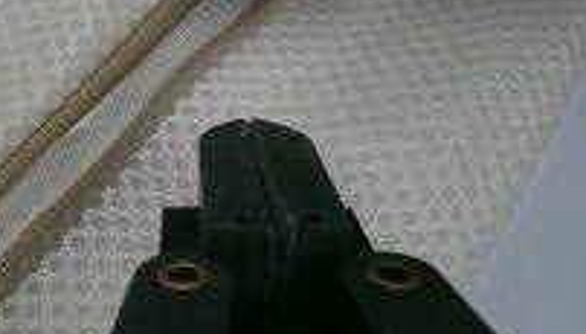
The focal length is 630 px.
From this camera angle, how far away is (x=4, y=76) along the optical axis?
114 mm

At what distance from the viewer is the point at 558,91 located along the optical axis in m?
0.133

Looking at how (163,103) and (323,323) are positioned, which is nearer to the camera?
(323,323)

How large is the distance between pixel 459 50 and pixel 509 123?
0.019 meters

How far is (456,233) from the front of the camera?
0.111 meters

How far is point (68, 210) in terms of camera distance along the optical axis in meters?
0.106

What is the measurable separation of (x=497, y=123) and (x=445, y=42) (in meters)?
0.021

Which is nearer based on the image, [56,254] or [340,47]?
[56,254]

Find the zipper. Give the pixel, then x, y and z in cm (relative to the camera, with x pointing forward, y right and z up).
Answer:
[4,213], at (10.3, -5.0, -0.8)

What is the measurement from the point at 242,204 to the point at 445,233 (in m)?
0.044

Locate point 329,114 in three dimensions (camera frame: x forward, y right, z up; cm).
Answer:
(12.6, 0.7, 1.0)

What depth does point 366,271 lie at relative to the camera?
70mm

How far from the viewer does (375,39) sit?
13.6cm

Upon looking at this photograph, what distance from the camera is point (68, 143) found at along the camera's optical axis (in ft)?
0.363

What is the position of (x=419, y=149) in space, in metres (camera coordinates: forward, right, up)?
(0.122, 0.023, 0.003)

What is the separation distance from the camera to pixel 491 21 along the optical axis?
139mm

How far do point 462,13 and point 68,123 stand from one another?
8.5cm

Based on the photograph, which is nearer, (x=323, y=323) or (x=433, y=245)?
(x=323, y=323)
